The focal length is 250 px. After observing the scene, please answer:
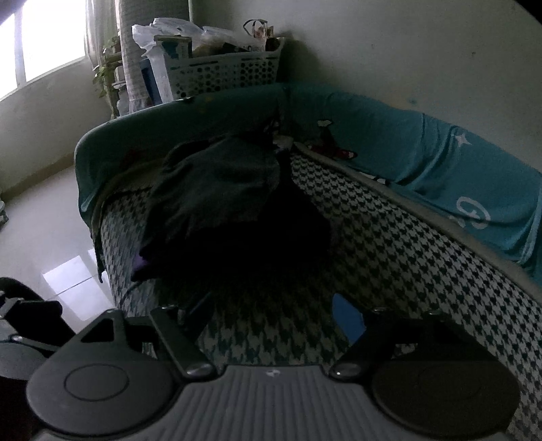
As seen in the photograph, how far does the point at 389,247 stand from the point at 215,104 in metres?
0.521

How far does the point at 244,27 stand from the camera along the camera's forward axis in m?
0.674

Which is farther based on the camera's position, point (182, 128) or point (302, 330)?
point (182, 128)

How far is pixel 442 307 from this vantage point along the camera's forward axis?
26.3 centimetres

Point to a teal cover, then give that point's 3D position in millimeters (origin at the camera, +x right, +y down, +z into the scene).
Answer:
(440, 163), at (325, -132, 384)

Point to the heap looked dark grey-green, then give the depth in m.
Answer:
[217,190], 0.310 m

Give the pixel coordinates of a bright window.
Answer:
(44, 44)

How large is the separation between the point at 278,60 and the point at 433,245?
727mm

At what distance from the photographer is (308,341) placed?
252 mm

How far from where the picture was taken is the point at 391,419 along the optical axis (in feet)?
0.119

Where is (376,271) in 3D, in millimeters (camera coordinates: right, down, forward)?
(146, 54, 324)

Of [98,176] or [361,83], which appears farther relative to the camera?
[361,83]

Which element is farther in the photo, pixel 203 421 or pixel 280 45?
pixel 280 45

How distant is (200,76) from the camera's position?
0.584 meters

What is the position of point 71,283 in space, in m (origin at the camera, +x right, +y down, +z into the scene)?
(-0.786, 0.200, 0.739)

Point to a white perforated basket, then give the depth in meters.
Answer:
(224,73), 0.616 meters

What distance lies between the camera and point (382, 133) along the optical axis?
0.475 meters

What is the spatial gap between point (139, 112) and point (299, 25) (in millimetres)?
576

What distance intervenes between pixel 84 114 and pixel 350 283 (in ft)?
8.354

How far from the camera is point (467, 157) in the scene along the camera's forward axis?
337 mm

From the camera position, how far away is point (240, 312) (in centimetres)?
28.2
